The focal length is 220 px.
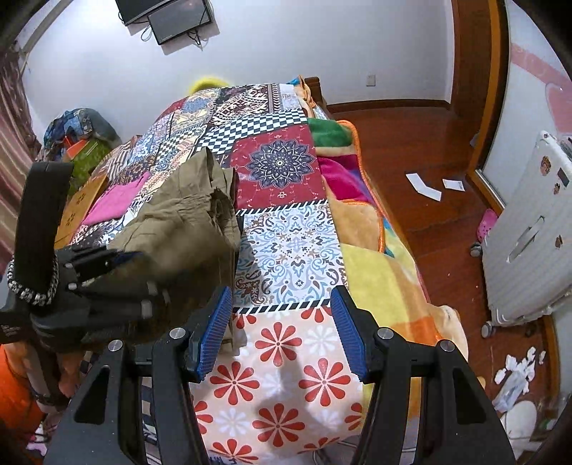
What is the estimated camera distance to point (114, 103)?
114.9 cm

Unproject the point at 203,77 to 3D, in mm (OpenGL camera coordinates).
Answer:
(-545, 1146, -1209)

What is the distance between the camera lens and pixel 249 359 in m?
0.175

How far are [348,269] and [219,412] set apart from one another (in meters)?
0.186

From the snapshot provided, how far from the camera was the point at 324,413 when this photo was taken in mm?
132

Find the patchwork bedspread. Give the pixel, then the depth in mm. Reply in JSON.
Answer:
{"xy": [289, 243], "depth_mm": 265}

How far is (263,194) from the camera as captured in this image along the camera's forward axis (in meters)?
0.348

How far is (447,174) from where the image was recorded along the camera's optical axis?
3.087 feet

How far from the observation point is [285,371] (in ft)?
0.532

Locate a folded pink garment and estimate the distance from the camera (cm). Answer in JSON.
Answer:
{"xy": [114, 200], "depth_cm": 49.2}

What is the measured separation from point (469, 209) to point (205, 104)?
126.7 cm

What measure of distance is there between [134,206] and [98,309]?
15.59 inches

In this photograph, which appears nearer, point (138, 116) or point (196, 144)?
point (196, 144)

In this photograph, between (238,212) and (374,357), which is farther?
(238,212)

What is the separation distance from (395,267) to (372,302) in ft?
0.173

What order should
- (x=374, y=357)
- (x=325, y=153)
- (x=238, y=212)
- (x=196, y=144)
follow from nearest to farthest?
(x=374, y=357)
(x=238, y=212)
(x=325, y=153)
(x=196, y=144)

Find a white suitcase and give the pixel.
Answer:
[528, 233]

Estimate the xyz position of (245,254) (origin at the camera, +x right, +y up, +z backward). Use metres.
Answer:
(-0.043, -0.021, -0.272)

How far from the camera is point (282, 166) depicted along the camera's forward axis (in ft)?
1.231

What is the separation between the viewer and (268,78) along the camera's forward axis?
1299 millimetres
